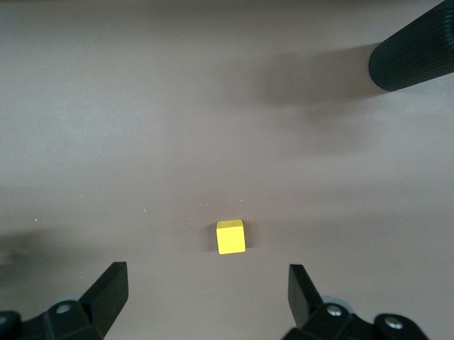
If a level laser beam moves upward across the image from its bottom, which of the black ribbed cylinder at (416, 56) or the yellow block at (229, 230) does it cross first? the yellow block
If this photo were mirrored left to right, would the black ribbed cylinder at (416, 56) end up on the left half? yes
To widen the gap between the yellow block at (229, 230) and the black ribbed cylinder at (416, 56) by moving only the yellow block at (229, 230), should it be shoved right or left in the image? left
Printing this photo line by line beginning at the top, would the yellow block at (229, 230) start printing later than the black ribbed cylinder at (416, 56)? yes
